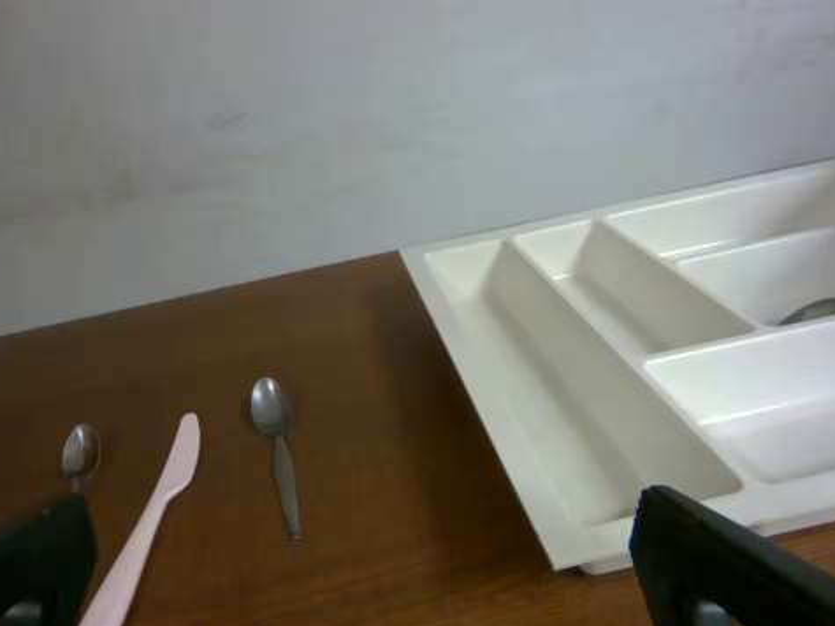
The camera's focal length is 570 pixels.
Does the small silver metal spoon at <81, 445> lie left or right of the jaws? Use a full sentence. With the gripper as reference, the small silver metal spoon at <81, 445> sits to the left.
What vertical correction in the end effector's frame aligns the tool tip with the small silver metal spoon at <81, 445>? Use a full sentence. The up/down move of the end effector in its own frame that lines it up with the small silver metal spoon at <81, 445> is 0.185 m down.
